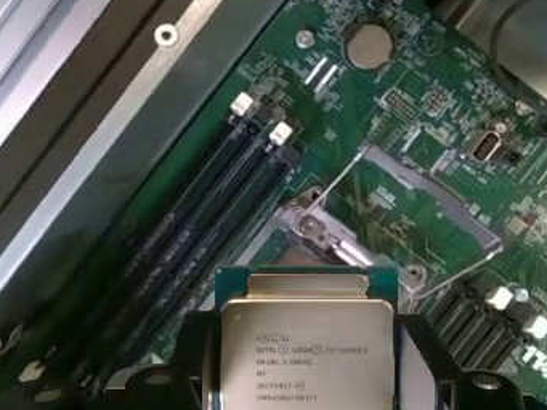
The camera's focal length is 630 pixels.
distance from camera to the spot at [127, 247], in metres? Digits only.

0.282

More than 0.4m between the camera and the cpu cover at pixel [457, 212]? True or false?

False.

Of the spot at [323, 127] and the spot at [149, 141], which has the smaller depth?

spot at [149, 141]

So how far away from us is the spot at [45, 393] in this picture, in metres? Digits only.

0.103

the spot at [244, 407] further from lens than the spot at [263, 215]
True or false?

False.

